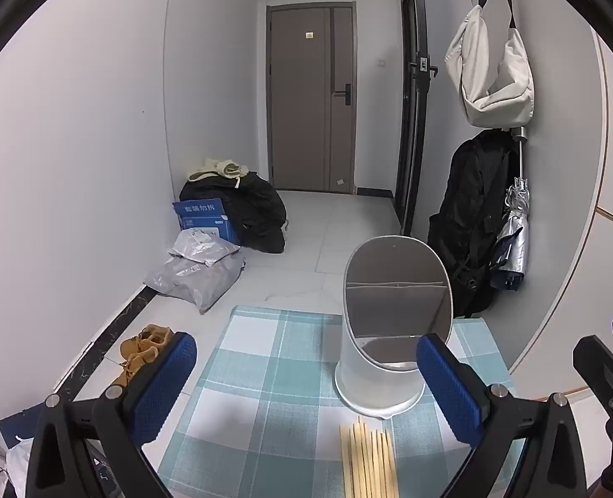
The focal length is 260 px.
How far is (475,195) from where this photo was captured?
0.413m

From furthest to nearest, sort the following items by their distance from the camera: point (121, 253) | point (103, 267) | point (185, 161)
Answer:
point (185, 161) > point (121, 253) > point (103, 267)

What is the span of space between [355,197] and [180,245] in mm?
1712

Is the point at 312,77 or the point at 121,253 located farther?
the point at 312,77

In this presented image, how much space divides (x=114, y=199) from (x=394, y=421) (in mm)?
1101

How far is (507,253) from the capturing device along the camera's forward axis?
380 mm

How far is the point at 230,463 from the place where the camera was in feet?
0.618

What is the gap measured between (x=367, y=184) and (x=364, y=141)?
1.387 feet

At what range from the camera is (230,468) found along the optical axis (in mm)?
183

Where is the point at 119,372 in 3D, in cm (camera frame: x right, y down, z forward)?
(-67.2, 43.3, 66.9)

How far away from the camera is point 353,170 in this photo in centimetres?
240.0

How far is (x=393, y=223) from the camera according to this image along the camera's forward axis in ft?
6.110

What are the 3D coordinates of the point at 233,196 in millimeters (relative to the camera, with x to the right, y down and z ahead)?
(-356, -261, 1223)

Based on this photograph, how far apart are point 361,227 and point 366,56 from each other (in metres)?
1.601

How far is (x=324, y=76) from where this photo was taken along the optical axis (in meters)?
1.998

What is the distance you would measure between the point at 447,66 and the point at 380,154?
6.631 ft

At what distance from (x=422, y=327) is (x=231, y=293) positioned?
99.0cm

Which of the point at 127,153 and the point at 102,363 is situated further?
the point at 127,153

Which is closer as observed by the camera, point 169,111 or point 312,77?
point 169,111

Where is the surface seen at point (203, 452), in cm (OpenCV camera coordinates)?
(-11.0, 21.4, 19.4)

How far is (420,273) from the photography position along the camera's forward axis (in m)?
0.251

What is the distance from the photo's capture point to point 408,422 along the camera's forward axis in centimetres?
23.1

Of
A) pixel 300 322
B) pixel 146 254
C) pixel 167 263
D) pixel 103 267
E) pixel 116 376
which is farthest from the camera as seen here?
pixel 167 263
